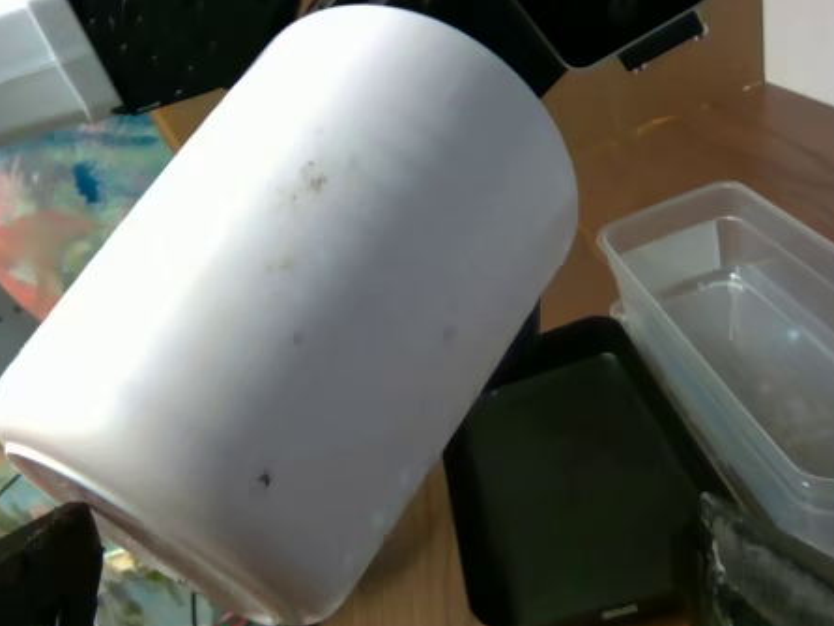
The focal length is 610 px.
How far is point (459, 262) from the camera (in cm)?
12.3
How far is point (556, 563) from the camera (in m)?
0.440
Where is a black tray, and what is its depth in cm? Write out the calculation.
Location: (580, 473)
Edges: (453, 509), (698, 447)
Apparent size = √((698 − 453)² + (509 − 447)²) = 253 px
Physical size ≈ 19.2 cm
Distance from the camera = focal length × physical size ÷ apparent size = 610 × 19.2 ÷ 253 = 46.3 cm
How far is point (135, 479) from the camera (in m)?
0.102
